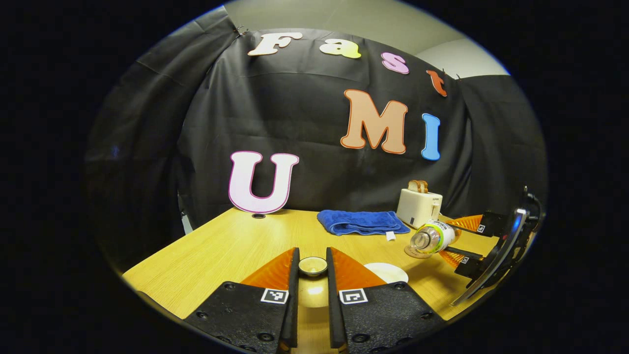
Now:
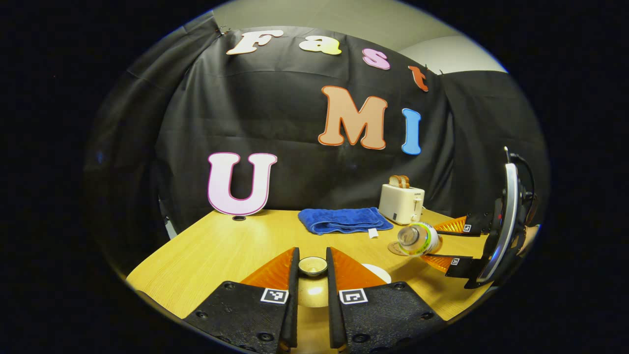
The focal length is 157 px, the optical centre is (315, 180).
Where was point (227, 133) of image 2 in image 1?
[250, 132]
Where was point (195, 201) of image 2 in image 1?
[215, 197]
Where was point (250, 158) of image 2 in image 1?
[273, 158]
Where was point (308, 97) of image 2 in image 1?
[330, 99]
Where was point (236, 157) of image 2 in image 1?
[259, 156]
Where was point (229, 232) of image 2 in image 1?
[247, 229]
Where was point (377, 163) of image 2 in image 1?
[397, 168]
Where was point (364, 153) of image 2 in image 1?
[384, 157]
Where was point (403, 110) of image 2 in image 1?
[423, 115]
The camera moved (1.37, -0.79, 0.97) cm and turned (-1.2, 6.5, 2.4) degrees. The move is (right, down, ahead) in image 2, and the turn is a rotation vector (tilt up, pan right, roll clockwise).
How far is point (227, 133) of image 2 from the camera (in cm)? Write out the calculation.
In image 1: (250, 132)
Lens distortion: too large to triangulate
Depth by eye: about 63.3 cm
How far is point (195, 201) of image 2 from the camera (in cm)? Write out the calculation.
In image 1: (215, 197)
Lens distortion: too large to triangulate
Depth by eye: about 59.6 cm
